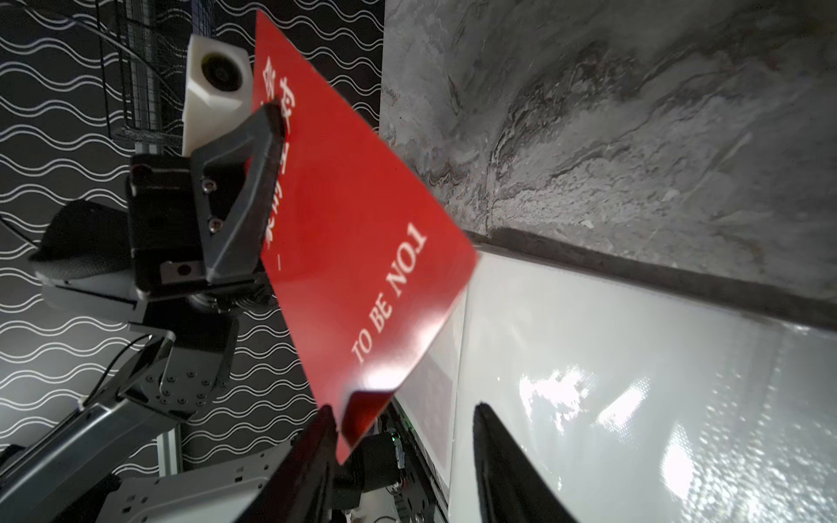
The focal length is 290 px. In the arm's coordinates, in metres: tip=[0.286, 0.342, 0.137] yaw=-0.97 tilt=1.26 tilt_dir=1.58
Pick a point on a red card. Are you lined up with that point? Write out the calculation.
Red card: at (370, 260)
Where the gripper would land if lowered straight down: (634, 383)
Error right in the picture ≈ 0.013 m, ignoring height (the point only appears left of the landing spot because of the viewpoint)
Error up in the picture ≈ 0.048 m
Picture right, in the arm's axes = (cos(yaw), sin(yaw)) = (cos(-0.97), sin(-0.97)) = (0.565, -0.825)
Picture up, in the arm's axes = (-sin(yaw), cos(yaw)) = (0.825, 0.565)
Move = error right × picture right + error up × picture up = 0.013 × (0.565, -0.825) + 0.048 × (0.825, 0.565) = (0.047, 0.016) m
Goal = tip + move = (0.286, 0.342) + (0.047, 0.016) = (0.333, 0.358) m
Distance to move = √(0.047² + 0.016²) = 0.050 m
Lined up (within 0.02 m)? 0.050 ≥ 0.02, so no
